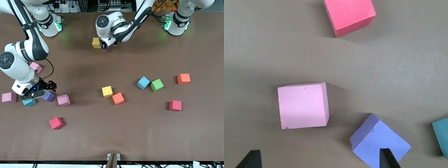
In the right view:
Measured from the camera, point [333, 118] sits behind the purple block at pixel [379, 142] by 2.4 inches.
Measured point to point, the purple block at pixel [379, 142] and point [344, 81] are 4.4 inches apart.
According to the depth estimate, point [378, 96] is 13.2 inches from the camera.
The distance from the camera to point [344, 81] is 13.2 inches.
